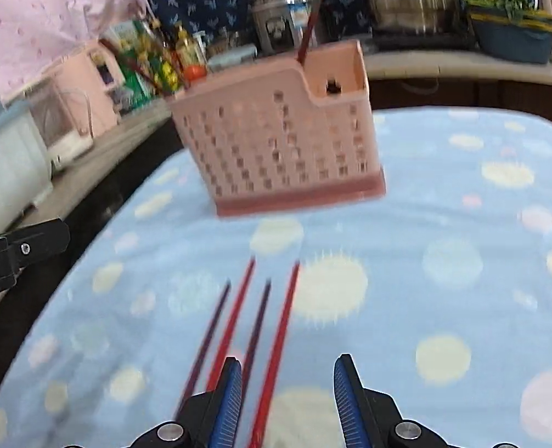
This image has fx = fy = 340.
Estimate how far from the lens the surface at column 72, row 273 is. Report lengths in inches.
15.7 in
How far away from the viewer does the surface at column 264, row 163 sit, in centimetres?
32.5 cm
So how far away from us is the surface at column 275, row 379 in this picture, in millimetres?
202 mm
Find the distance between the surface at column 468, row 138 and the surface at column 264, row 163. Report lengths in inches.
10.6 in
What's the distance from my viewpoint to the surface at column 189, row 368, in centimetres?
22.9 cm
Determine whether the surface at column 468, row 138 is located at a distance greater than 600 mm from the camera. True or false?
false
